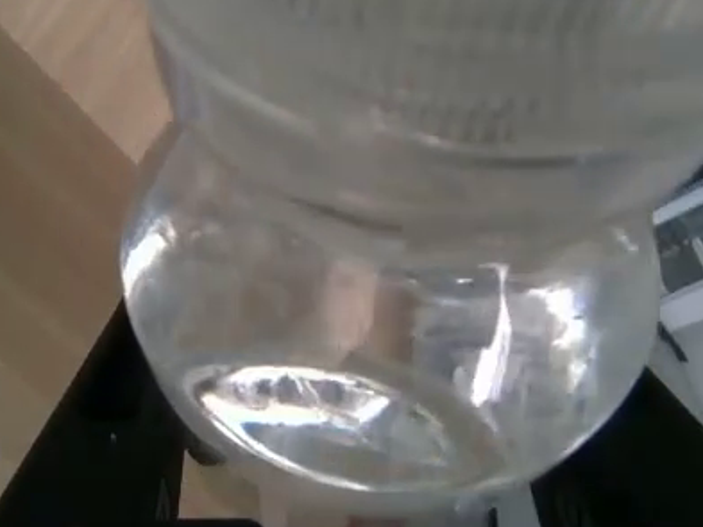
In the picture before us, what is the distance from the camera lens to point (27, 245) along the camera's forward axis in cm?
44.1

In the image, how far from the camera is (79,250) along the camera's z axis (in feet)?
1.575

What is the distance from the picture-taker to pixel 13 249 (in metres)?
0.429

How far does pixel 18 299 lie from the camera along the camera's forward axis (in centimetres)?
41.5

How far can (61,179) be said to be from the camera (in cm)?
49.6

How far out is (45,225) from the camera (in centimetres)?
46.3
